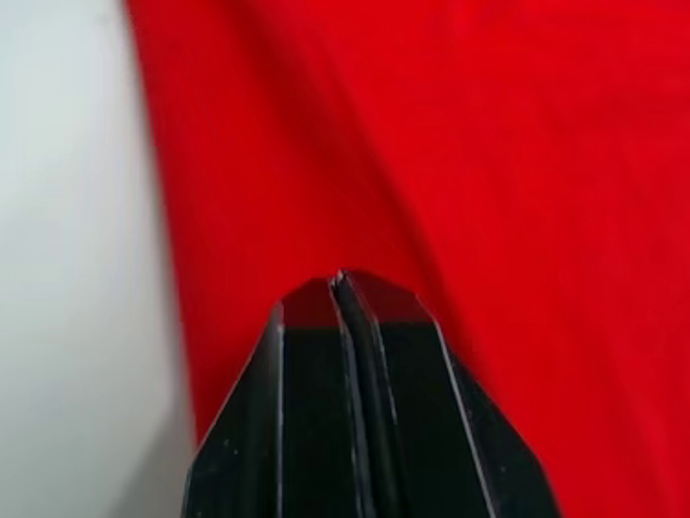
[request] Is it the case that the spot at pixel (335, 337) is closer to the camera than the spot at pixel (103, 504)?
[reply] Yes
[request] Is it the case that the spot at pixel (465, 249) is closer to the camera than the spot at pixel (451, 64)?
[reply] Yes
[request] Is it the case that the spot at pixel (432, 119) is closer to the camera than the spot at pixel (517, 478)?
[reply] No
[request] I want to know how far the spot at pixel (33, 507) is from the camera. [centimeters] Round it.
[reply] 10
